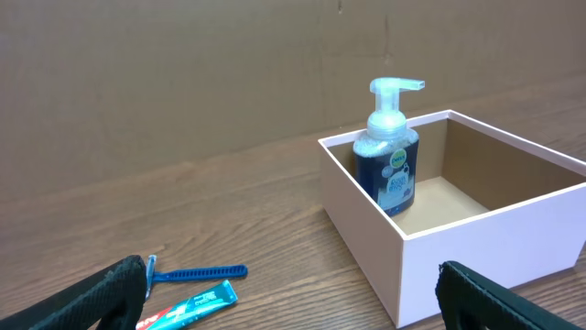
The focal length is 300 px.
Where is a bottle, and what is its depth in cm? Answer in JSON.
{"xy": [385, 146], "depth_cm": 31.8}
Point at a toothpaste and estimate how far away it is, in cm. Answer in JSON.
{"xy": [216, 298], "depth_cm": 28.9}
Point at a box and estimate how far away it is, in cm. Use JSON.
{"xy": [495, 216], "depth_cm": 20.9}
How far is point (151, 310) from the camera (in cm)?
29.7
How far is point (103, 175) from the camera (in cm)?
57.4
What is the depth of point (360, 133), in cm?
36.8
